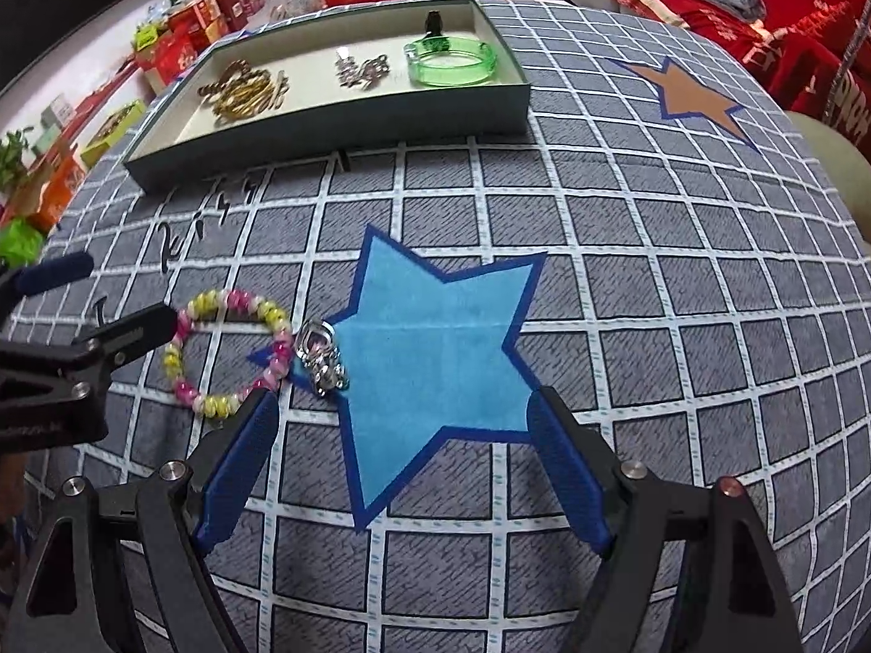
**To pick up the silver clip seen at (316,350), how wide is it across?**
1.6 cm

